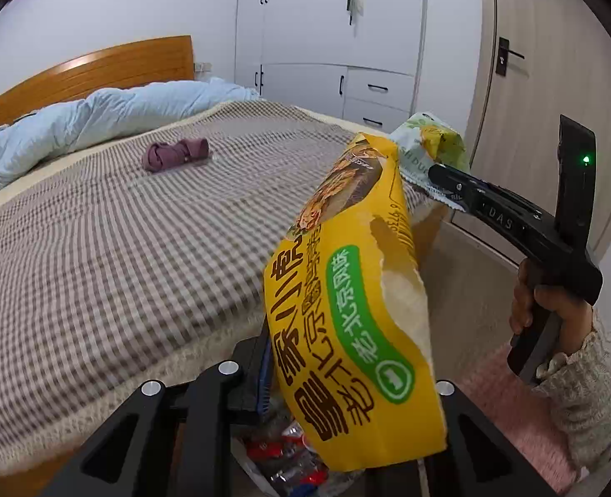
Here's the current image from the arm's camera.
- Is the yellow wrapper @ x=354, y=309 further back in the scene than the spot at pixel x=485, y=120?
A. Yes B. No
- B. No
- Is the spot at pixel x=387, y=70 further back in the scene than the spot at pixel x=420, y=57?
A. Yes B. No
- A. Yes
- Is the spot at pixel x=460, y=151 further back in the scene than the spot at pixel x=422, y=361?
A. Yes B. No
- A. Yes
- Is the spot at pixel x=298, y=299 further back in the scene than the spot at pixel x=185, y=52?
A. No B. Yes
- A. No
